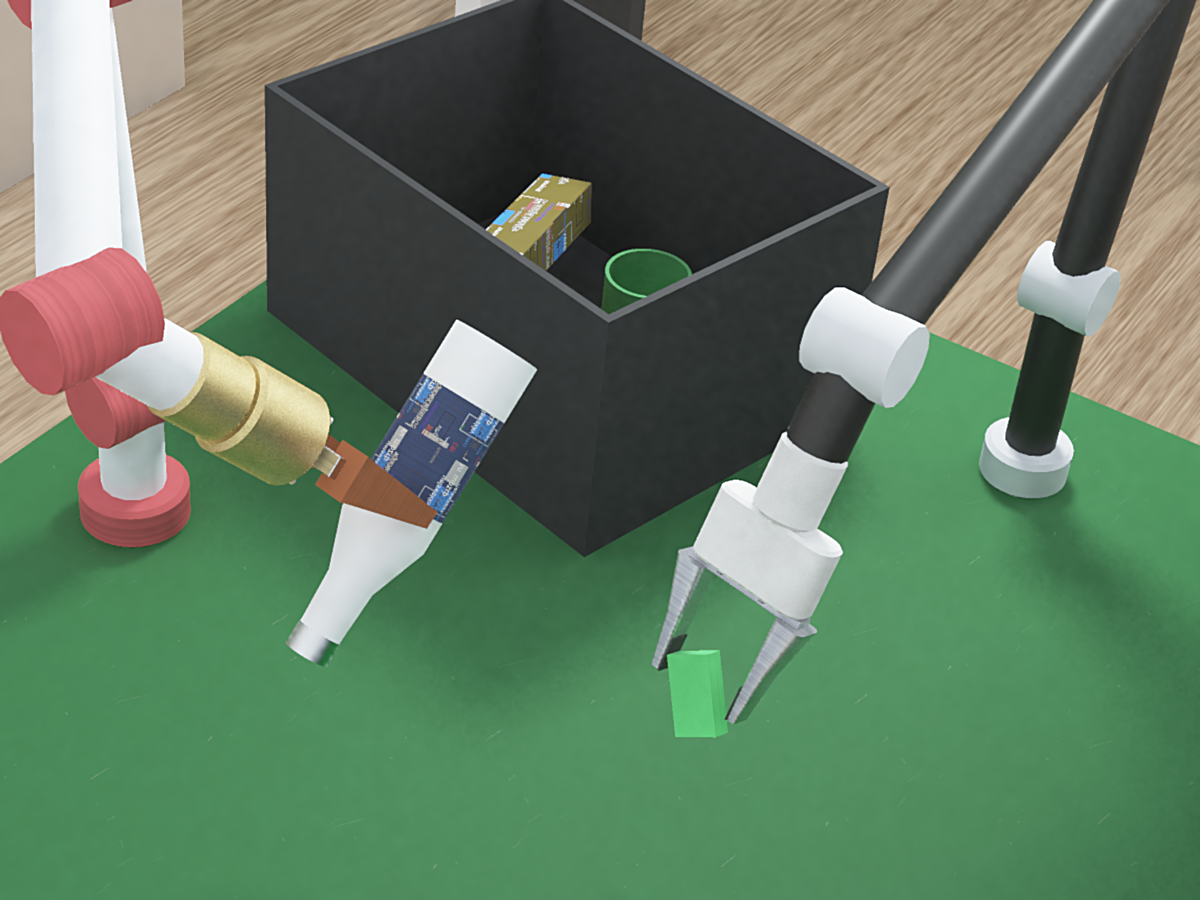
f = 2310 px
Camera distance of the bottle at [425, 466]? Use feet. No need to be exact.
5 ft
Exceeds 0.16 ft in width: the block at [697, 693]? Answer yes or no.
no
distance from camera to the block at [697, 693]? Use feet. No need to be exact.
5 ft
